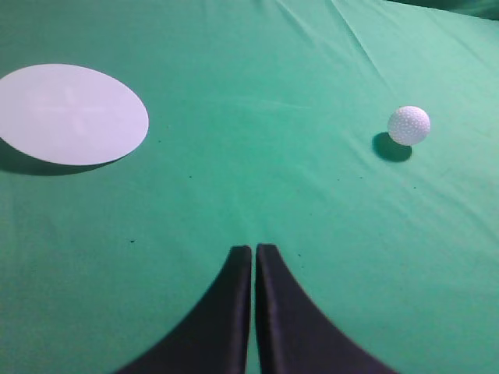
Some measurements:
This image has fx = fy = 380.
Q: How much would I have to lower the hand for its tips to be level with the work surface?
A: 4.7 inches
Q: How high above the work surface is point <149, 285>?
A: 0.0 inches
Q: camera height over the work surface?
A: 8.8 inches
